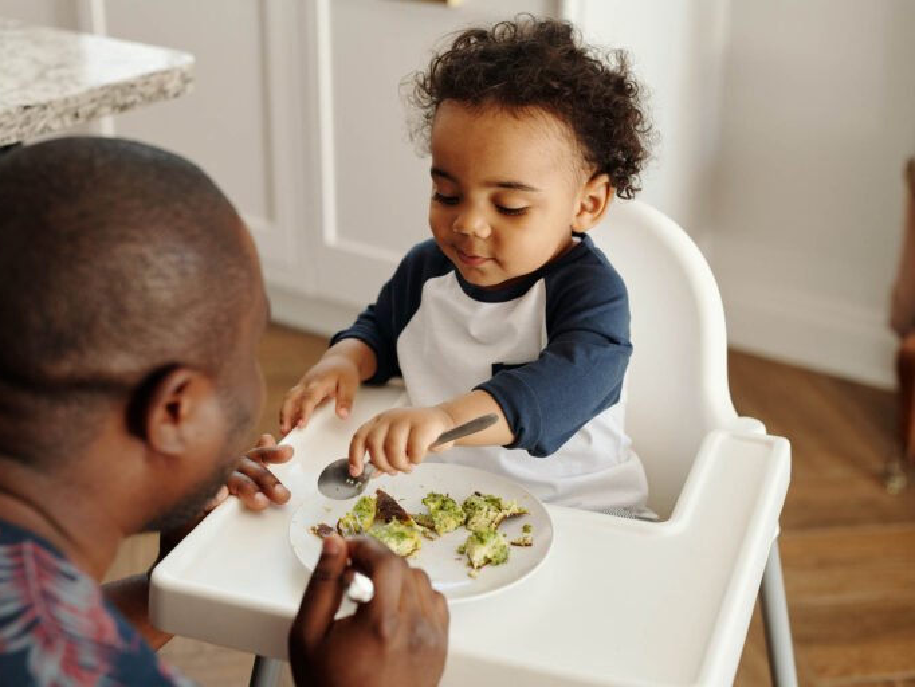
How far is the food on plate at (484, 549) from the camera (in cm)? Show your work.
Edge pixels: (458, 551), (510, 551)
Real size: about 4.2 cm
Apparent size = 510 - 458 = 52 px
Focal length: about 1340 px
Distance = focal length * real size / apparent size = 1340 * 4.2 / 52 = 108.2 cm
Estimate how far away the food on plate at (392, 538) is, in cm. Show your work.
Edge pixels: (374, 522), (418, 552)
Real size: about 4.3 cm
Apparent size = sqrt((418 - 374)^2 + (552 - 522)^2) = 53 px
Distance = focal length * real size / apparent size = 1340 * 4.3 / 53 = 108.7 cm
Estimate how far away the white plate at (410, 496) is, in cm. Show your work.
Edge pixels: (291, 499), (548, 554)
Real size: about 21.8 cm
Apparent size = sqrt((548 - 291)^2 + (554 - 499)^2) = 263 px
Distance = focal length * real size / apparent size = 1340 * 21.8 / 263 = 111.1 cm
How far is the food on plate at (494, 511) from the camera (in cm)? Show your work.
Edge pixels: (465, 516), (527, 508)
Real size: about 5.3 cm
Apparent size = sqrt((527 - 465)^2 + (516 - 508)^2) = 63 px
Distance = focal length * real size / apparent size = 1340 * 5.3 / 63 = 112.7 cm
